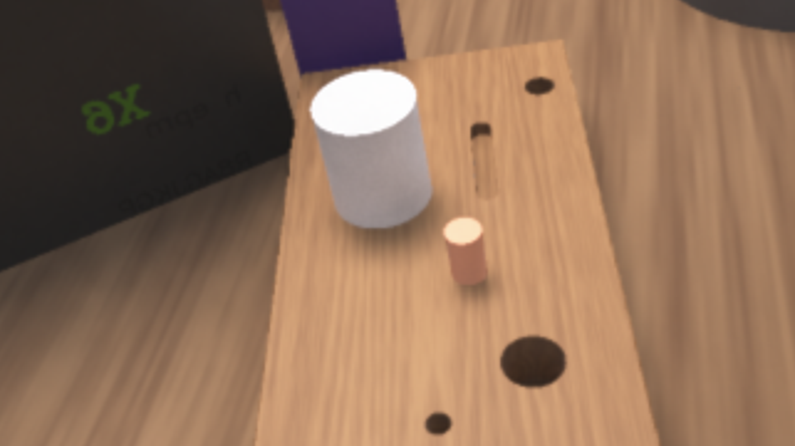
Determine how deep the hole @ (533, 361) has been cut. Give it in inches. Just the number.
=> 0.6
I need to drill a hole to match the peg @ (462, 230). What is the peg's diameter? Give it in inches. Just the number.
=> 0.3
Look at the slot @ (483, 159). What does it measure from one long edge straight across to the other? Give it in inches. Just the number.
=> 0.2
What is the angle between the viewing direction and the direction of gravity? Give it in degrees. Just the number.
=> 48
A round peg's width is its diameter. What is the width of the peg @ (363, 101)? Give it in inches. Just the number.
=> 1.0
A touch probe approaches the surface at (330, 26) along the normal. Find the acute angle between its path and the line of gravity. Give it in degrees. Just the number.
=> 90
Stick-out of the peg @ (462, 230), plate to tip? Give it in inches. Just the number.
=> 0.5
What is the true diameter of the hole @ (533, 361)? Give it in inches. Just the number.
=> 0.5
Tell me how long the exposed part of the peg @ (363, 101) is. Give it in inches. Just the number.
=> 1.2
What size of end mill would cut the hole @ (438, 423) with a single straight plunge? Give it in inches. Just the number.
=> 0.2
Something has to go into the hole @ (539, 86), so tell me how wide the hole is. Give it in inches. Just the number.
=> 0.3
